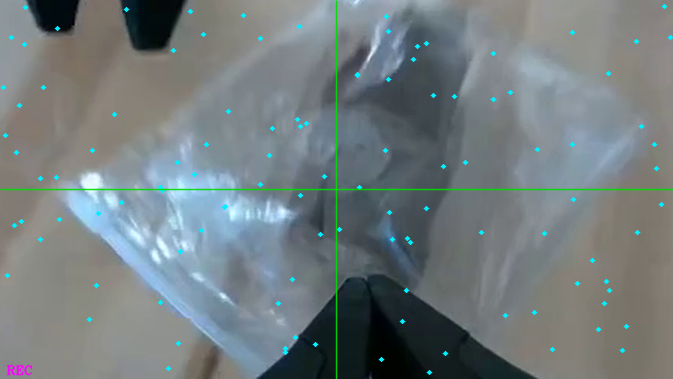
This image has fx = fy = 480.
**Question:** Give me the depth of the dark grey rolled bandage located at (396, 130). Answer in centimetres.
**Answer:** roughly 22.3 cm

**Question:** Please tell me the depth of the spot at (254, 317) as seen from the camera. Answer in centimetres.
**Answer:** roughly 18.1 cm

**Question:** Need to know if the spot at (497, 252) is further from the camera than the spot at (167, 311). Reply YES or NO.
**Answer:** YES

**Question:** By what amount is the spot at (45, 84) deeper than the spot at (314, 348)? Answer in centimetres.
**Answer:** roughly 13.5 cm

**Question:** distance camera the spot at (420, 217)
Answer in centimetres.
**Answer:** roughly 20.8 cm

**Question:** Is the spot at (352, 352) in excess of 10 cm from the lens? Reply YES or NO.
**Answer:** NO

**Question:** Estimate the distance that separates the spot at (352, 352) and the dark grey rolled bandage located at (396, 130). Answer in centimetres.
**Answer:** roughly 16.5 cm

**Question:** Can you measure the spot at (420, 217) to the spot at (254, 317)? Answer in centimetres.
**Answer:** roughly 8.1 cm

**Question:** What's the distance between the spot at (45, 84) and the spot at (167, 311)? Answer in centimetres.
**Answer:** roughly 11.3 cm

